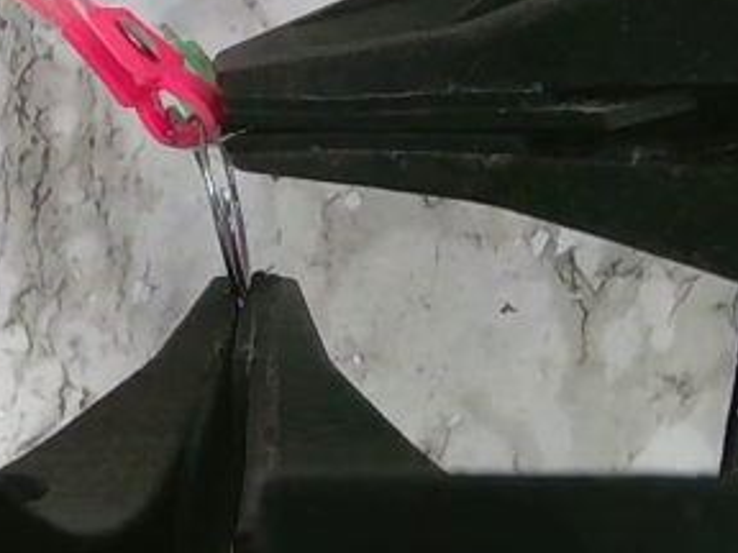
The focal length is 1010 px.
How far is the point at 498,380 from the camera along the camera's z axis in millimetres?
352

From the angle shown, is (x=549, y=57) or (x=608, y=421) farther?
(x=608, y=421)

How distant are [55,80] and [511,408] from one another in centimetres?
18.7

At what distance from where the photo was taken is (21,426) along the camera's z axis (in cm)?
31.1

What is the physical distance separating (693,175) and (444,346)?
245 mm

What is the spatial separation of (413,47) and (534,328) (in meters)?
0.25

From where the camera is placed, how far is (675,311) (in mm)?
367

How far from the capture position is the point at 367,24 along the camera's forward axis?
131 millimetres

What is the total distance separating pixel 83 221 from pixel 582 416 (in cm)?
18.4

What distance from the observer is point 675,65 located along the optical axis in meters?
0.10

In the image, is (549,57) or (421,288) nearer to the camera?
(549,57)

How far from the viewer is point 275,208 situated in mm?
324

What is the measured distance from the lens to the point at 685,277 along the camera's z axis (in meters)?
0.37

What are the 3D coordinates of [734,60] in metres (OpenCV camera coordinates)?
(0.034, -0.020, 0.094)

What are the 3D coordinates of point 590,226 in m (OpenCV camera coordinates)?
(0.024, -0.006, 0.112)

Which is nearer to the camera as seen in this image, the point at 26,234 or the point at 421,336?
the point at 26,234

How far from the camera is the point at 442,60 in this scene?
0.363ft

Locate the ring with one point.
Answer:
(221,211)
